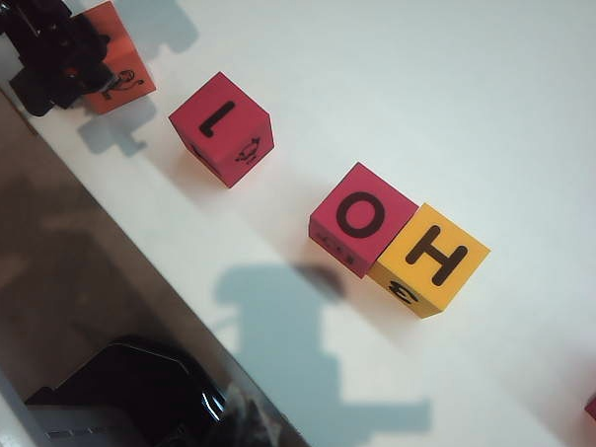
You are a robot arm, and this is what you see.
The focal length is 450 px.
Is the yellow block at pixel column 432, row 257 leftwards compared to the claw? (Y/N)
N

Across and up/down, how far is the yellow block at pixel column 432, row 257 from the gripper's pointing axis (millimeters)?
96 mm right and 75 mm down

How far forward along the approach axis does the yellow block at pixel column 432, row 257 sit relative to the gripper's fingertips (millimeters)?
approx. 170 mm

